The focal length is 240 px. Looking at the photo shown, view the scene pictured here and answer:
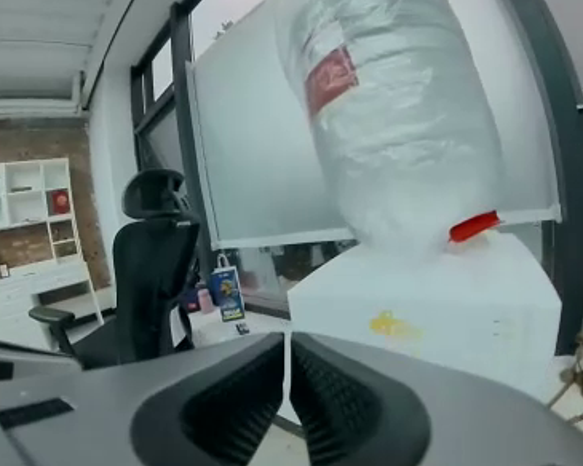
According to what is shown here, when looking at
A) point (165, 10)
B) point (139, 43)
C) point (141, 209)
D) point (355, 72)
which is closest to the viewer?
point (355, 72)

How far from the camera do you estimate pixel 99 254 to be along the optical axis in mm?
2571

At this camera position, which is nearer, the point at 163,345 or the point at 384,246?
the point at 384,246

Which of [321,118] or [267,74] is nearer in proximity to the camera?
[321,118]

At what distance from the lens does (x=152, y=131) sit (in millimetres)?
1893

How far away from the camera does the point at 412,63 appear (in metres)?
0.197

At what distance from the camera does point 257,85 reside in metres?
1.053

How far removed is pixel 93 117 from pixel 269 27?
2.487 m

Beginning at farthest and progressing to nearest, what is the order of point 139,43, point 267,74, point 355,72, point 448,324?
point 139,43, point 267,74, point 355,72, point 448,324

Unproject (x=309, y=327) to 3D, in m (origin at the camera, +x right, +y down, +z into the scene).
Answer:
(0.022, 0.118, 0.293)

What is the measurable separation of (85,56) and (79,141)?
105.6cm

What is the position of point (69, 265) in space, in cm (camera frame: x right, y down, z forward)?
(-246.1, 41.7, 214.6)

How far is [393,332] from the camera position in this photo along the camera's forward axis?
0.741 ft

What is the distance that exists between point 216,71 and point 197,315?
1.493 meters

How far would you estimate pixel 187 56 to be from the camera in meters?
1.344

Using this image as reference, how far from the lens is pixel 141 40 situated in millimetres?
1530

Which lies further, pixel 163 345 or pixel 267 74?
pixel 267 74

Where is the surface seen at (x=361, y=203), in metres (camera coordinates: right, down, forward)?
(0.086, -0.035, 0.287)

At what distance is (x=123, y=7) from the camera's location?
1177 millimetres

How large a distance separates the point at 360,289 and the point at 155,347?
94.0 cm

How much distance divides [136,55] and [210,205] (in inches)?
68.76

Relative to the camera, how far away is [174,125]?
1.640 meters

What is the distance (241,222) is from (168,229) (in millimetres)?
546
